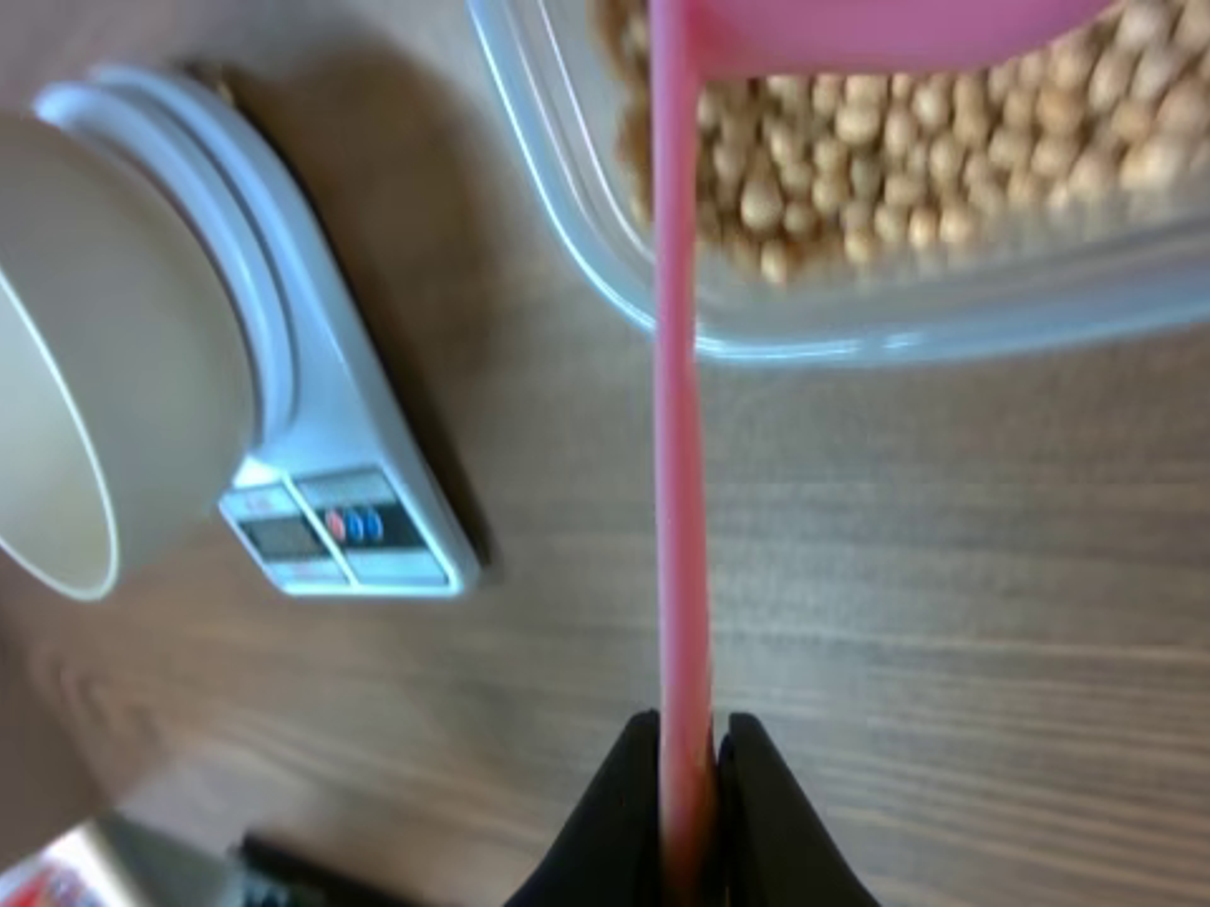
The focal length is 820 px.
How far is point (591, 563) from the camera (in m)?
0.291
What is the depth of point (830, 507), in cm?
22.7
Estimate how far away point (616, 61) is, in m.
0.142
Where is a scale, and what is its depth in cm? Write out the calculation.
Pixel: (334, 505)
Endpoints: (125, 65), (377, 595)
Apparent size = sqrt((377 - 125)**2 + (595 - 65)**2) = 587 px
Actual size ~ 21.7 cm
Depth = focal length * actual size / apparent size = 820 * 21.7 / 587 = 30.3 cm
